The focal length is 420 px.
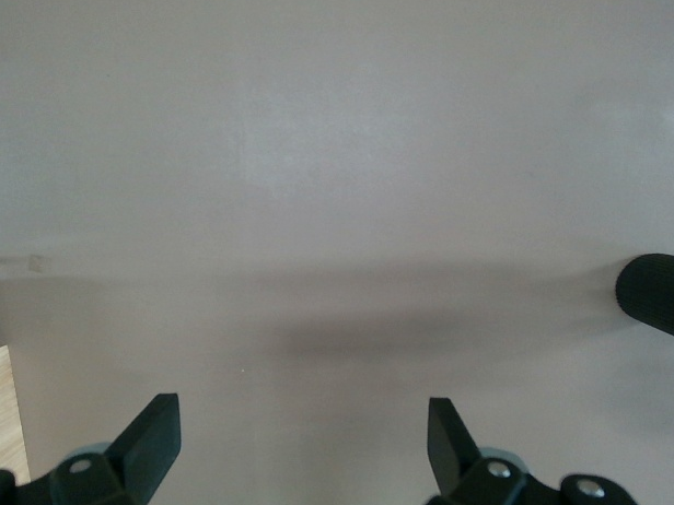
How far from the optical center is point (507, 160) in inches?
21.55

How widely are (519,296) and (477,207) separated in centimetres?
13.6

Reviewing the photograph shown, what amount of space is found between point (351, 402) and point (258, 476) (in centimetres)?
17.4

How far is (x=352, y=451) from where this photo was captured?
1.973 ft

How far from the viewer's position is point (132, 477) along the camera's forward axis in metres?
0.122

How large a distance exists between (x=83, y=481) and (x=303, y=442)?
0.542 meters

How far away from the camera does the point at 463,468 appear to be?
0.114m

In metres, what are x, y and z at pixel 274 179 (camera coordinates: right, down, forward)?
(-0.081, -0.094, 0.547)

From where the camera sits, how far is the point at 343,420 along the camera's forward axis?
59.4 centimetres

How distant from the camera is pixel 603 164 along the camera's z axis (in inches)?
21.66

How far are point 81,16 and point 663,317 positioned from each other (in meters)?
0.789

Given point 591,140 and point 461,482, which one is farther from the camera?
point 591,140

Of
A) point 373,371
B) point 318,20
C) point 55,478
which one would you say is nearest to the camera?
point 55,478

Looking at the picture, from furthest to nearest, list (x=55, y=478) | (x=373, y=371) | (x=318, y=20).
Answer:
(x=373, y=371), (x=318, y=20), (x=55, y=478)

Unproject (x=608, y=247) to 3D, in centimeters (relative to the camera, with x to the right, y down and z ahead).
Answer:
(36.6, -0.7, 56.6)

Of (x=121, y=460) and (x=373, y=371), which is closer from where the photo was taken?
(x=121, y=460)

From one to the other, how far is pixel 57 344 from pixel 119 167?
259 mm

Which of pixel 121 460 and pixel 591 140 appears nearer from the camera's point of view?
pixel 121 460

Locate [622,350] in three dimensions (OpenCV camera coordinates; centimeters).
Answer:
(39.8, 13.7, 58.7)

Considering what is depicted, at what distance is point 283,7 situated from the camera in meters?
0.517

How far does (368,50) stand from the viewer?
0.526 metres

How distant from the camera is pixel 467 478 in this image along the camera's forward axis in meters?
0.105

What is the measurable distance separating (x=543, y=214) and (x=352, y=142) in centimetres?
26.9
